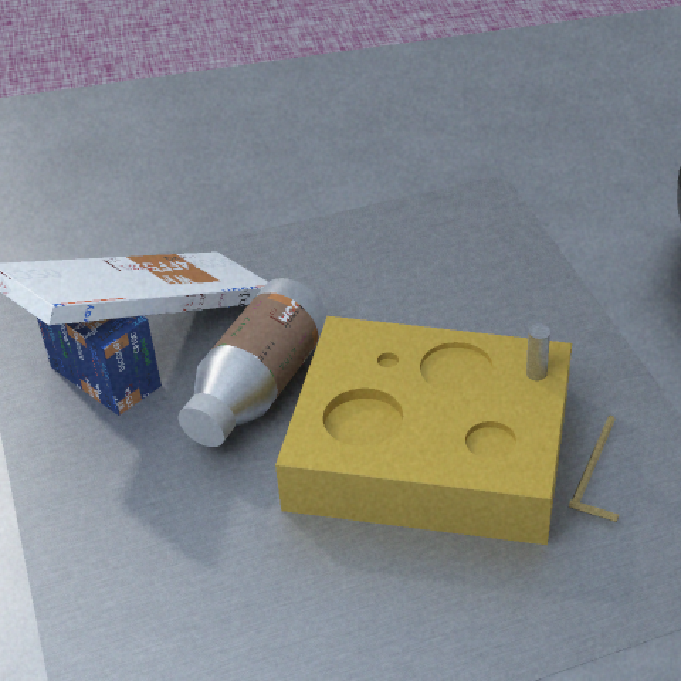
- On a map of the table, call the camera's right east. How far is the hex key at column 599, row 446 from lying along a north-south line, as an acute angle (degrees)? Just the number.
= 28
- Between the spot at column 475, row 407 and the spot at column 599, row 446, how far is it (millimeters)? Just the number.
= 81
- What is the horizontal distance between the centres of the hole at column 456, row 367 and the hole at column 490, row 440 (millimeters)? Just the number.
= 61
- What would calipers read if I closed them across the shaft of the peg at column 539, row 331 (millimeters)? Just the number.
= 12
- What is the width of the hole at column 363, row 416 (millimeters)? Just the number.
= 45
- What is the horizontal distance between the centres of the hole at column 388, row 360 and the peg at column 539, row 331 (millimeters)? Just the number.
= 87
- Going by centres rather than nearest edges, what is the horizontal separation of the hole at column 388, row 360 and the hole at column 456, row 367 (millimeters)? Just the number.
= 41
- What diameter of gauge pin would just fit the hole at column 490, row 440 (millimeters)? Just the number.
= 28
